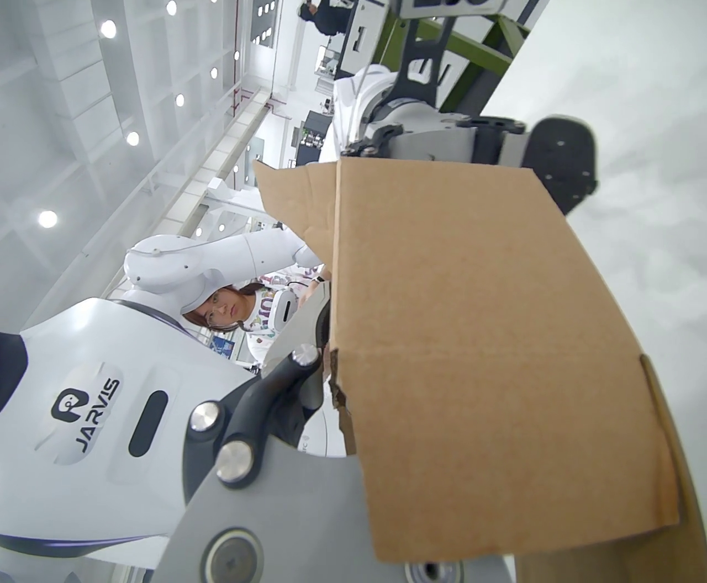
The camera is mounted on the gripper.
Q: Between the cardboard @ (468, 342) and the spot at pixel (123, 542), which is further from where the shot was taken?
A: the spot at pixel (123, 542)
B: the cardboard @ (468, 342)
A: A: the spot at pixel (123, 542)
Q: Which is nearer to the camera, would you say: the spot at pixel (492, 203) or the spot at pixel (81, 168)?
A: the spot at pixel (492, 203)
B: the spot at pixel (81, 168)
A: A: the spot at pixel (492, 203)
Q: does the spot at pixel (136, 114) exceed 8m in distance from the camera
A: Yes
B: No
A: B: No
